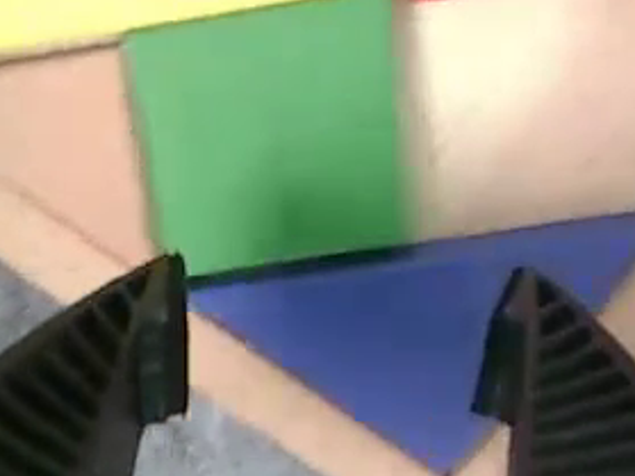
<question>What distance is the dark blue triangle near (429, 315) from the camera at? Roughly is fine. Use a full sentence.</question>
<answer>Measured from the camera, the dark blue triangle near (429, 315) is 15 centimeters away.</answer>
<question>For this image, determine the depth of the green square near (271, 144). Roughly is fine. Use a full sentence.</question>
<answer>The depth of the green square near (271, 144) is 14 centimeters.</answer>
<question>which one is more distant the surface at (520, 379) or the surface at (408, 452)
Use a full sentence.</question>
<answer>Seen from the camera, of the surface at (520, 379) and the surface at (408, 452) the further one is the surface at (408, 452).</answer>
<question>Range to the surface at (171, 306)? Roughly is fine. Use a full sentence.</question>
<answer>The distance between the lens and the surface at (171, 306) is 12 centimeters.</answer>
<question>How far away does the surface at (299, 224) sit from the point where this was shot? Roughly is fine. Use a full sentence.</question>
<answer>In this image, the depth of the surface at (299, 224) is roughly 14 centimeters.</answer>
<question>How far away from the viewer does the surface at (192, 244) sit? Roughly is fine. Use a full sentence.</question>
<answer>As far as I can tell, the surface at (192, 244) is 15 centimeters from the camera.</answer>
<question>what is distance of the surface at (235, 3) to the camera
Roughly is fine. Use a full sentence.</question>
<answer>As far as I can tell, the surface at (235, 3) is 13 centimeters from the camera.</answer>
